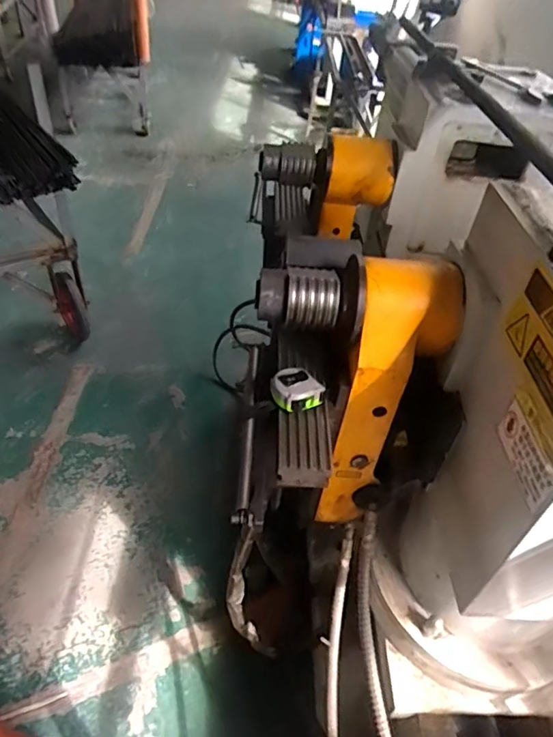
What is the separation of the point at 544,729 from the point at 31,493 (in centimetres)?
150.4

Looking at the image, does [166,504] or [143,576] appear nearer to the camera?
[143,576]

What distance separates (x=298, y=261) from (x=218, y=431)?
1.27 metres

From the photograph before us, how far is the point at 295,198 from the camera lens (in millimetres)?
1109

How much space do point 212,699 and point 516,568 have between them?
1.10 m

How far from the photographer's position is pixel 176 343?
225.8cm

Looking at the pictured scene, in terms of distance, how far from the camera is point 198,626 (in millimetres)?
1471

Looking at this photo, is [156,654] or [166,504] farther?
[166,504]

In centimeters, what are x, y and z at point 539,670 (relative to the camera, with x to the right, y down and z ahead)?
(42.2, 48.5, 84.0)

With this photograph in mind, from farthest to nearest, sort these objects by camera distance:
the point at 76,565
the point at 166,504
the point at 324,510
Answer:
the point at 166,504 > the point at 76,565 > the point at 324,510

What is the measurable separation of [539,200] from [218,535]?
1.38 metres

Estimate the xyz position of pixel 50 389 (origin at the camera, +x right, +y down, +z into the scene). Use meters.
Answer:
(-0.857, 0.082, 1.990)

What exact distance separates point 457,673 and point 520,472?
485mm

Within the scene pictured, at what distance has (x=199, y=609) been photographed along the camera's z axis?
59.18 inches

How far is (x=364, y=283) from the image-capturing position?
2.154 ft

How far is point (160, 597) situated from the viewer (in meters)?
1.52

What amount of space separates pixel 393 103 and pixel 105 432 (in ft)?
4.66

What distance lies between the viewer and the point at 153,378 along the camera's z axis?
6.904ft

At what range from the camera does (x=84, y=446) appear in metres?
1.84

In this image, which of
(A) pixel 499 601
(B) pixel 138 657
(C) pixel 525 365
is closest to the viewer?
(C) pixel 525 365

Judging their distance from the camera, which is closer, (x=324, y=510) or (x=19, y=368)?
(x=324, y=510)

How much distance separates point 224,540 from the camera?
167.3cm

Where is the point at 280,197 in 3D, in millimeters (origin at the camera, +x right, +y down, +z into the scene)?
(9, -363, 1112)
